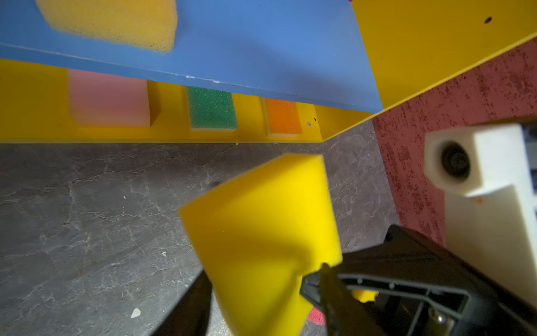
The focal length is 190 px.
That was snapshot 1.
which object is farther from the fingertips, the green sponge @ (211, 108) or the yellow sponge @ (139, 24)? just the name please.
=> the green sponge
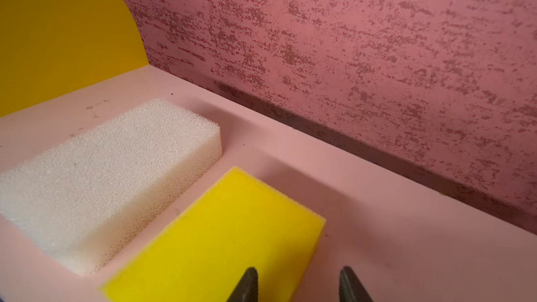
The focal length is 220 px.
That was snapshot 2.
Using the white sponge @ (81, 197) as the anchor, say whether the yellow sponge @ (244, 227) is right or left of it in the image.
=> right
